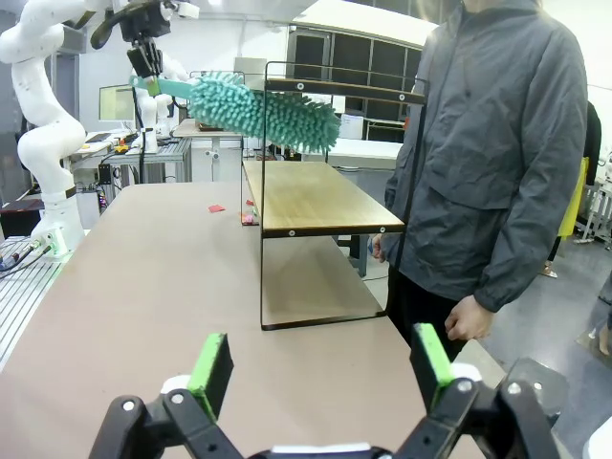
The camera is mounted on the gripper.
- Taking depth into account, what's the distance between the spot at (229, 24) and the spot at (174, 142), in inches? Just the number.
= 174.8
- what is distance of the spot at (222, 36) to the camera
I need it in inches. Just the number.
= 219.1
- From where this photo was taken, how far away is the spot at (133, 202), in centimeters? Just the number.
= 95.6
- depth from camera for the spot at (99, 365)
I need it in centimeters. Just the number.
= 38.3
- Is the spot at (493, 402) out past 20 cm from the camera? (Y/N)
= N
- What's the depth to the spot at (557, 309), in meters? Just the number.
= 1.995
